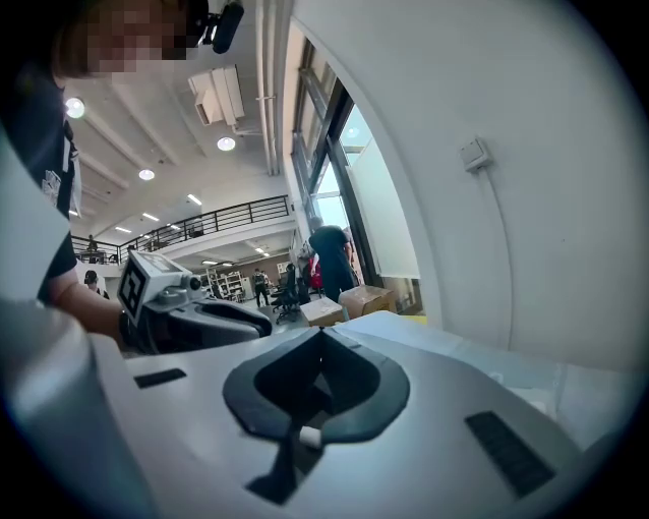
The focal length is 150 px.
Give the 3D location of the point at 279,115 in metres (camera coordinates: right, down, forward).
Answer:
(-1.082, -3.425, 2.754)

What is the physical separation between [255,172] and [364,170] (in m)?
4.809

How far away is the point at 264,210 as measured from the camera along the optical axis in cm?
475.0

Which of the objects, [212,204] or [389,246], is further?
[212,204]

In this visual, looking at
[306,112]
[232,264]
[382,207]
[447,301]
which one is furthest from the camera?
[232,264]

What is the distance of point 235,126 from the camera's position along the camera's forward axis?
119.56 inches

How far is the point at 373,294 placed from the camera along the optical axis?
117.2cm

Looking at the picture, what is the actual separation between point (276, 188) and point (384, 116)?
5045 mm

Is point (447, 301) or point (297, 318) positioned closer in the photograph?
point (447, 301)

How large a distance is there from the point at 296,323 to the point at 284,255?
3.582 meters

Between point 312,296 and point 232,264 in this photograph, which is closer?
point 312,296

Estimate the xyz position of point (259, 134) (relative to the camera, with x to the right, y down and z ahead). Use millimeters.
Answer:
(-1878, -3605, 3509)

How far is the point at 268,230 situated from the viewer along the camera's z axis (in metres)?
4.727

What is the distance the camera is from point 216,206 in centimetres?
445.2

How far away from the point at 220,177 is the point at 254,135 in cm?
186.8

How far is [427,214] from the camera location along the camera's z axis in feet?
1.752

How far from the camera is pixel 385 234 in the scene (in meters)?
1.361

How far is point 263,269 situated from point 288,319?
10.680 ft

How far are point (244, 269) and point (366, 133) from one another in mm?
5973

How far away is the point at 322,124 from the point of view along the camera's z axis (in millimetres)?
1540

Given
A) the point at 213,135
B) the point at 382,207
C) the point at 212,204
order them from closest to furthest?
the point at 382,207 < the point at 213,135 < the point at 212,204

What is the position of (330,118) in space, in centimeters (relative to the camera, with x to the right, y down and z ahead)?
(6.4, -159.5, 136.6)

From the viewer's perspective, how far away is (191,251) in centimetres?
421.6
